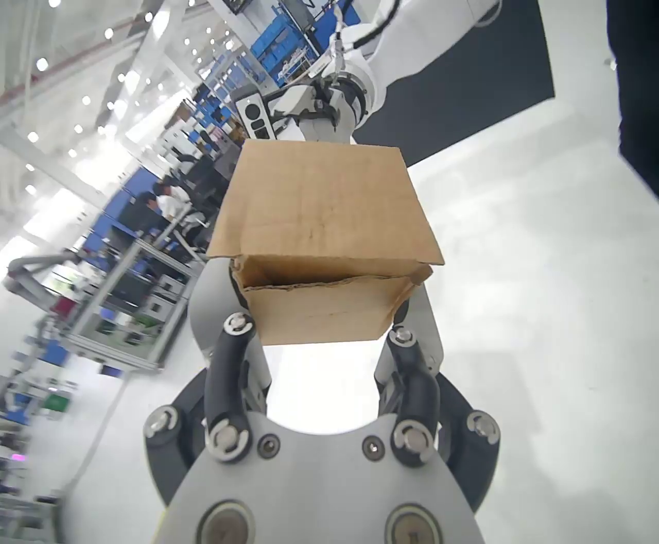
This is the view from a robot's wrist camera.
**Question:** Figure out whether the carton at x=318, y=216 or the surface at x=71, y=370 is nearer the camera.
**Answer:** The carton at x=318, y=216

**Question:** Checking: how far is the surface at x=233, y=384 from my camera right now (cm)?
**Answer:** About 7.3 centimeters

**Question:** Depth order question: does the surface at x=322, y=511 come after the surface at x=284, y=152 going away from the camera?
**Answer:** No

**Question:** In this image, which is closer: the surface at x=159, y=19 or the surface at x=540, y=435?
**Answer:** The surface at x=540, y=435

**Question:** Please verify whether the lens is less than 5.6 centimeters from the surface at x=286, y=309.
**Answer:** No

**Question:** Please give distance of the surface at x=71, y=370 from the carton at x=318, y=216. Report lengths in cm.
**Answer:** About 834.9 centimeters

